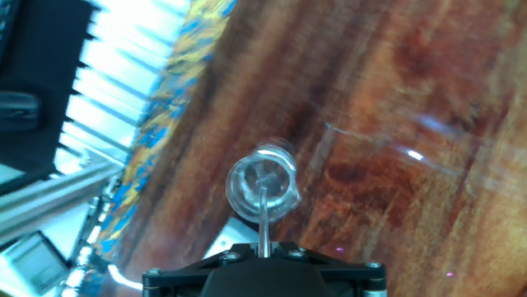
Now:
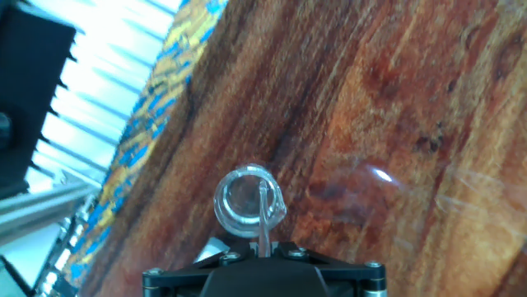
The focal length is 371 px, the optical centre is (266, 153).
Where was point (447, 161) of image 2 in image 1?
[480, 142]
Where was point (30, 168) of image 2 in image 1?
[58, 149]
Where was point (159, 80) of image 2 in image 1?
[178, 58]
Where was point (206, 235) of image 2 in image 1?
[226, 215]
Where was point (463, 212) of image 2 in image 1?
[495, 197]
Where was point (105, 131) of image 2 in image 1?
[126, 111]
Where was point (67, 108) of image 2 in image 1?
[90, 90]
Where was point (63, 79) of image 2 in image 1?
[84, 60]
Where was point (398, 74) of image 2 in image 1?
[434, 50]
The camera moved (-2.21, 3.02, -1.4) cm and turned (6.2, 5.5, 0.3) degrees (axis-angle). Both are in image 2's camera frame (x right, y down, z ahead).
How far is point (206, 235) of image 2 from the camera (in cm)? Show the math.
Same point in image 1: (226, 215)
Lens distortion: small
Corrected for the turn = (226, 215) rotated by (-6.2, -5.5, -0.3) degrees = (188, 259)
Shift in y = 259 − 235 = 24 px
Pixels from centre = 259 − 153 = 106 px
Depth = (focal length × move down − pixels from centre × move ahead) / shift = (371 × 3.02 − 106 × (-1.4)) / 24 = (1120.42 − (-148.4)) / 24 = 1268.82 / 24 = 52.9 cm
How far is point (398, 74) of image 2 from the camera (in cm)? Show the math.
Same point in image 1: (434, 50)
Lens distortion: small
Corrected for the turn = (434, 50) rotated by (-6.2, -5.5, -0.3) degrees = (389, 94)
Shift in y = 94 − 74 = 20 px
Pixels from centre = 94 − 153 = -59 px
Depth = (focal length × move down − pixels from centre × move ahead) / shift = (371 × 3.02 − (-59) × (-1.4)) / 20 = (1120.42 − 82.6) / 20 = 1037.82 / 20 = 51.9 cm
